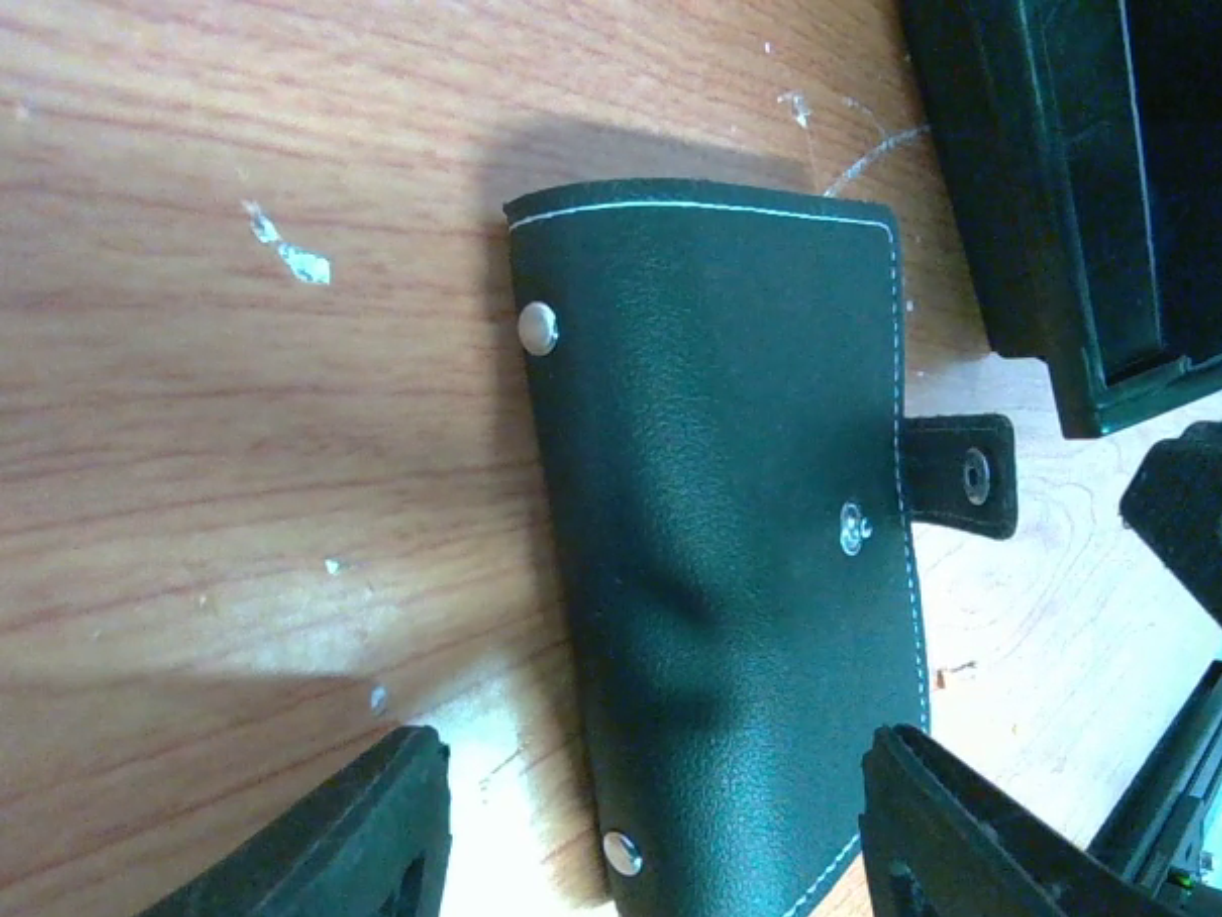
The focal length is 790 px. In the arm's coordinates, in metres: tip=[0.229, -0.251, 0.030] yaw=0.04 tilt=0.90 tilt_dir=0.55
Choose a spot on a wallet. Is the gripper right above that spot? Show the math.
Wallet: at (738, 469)
Going straight down, the gripper lands at: (532, 732)
Offset right in the image ≈ 0.018 m
Offset up in the image ≈ 0.037 m
Image right, in the arm's axes = (cos(yaw), sin(yaw)) = (cos(0.04), sin(0.04)) = (0.999, 0.040)
Image up, in the arm's axes = (-sin(yaw), cos(yaw)) = (-0.040, 0.999)
Move = offset right × image right + offset up × image up = 0.018 × (0.999, 0.040) + 0.037 × (-0.040, 0.999) = (0.017, 0.038) m
Goal = tip + move = (0.229, -0.251) + (0.017, 0.038) = (0.246, -0.213) m
Distance to move = √(0.017² + 0.038²) = 0.042 m
Lined up (within 0.02 m)? 0.042 ≥ 0.02, so no
